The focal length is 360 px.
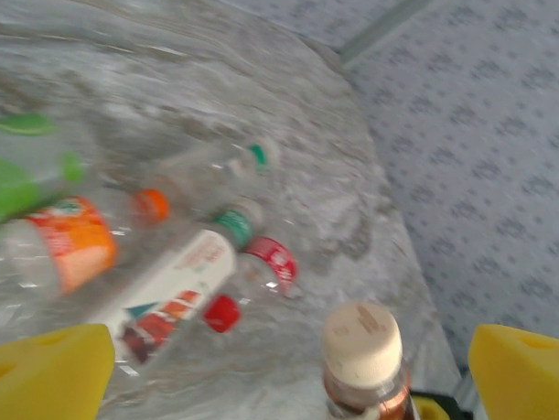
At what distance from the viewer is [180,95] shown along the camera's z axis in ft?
1.351

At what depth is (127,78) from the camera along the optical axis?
367 mm

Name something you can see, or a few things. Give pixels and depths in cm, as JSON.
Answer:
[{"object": "loose plastic bottles", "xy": [172, 286], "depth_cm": 25.5}]

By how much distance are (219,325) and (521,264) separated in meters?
0.603

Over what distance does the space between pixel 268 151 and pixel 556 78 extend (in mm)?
527

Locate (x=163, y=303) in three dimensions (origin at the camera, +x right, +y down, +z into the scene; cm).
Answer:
(-7.9, 6.4, 24.5)

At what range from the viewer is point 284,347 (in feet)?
1.294

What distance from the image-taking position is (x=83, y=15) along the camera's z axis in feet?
1.167

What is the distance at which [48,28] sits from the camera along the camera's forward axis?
1.069ft

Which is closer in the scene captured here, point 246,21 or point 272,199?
point 272,199

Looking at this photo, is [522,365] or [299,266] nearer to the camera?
[522,365]

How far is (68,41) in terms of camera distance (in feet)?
1.099

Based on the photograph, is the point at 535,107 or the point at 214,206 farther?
the point at 535,107

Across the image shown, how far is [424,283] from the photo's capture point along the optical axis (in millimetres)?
693

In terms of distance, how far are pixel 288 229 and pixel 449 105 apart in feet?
1.503

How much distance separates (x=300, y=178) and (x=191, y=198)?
0.772ft

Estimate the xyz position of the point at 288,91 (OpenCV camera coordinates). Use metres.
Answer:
(0.015, -0.190, 0.577)

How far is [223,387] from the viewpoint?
0.328m
